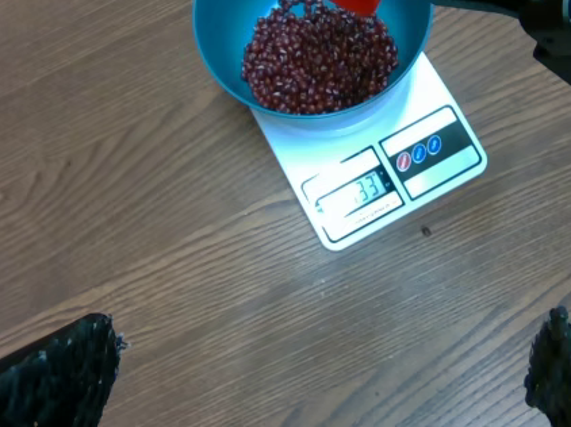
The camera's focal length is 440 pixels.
Query: Is the gripper more to the left than the white scale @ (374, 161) is?
Result: Yes
Query: Is the display @ (359, 192) still farther away than 0.33m along the line the tool tip is pointing?
Result: No
Query: Is the display @ (359, 192) left or right of the gripper, and by how much? No need to be exact. Answer in a sentence.
Result: Measured left/right from the fingertips, the display @ (359, 192) sits 0.02m to the right.
Query: How much reach is still needed along the approach axis to get level with the white scale? No need to be exact. Answer in a sentence.
Result: The forward distance from the fingertips along the tool axis to the white scale is 0.26m.
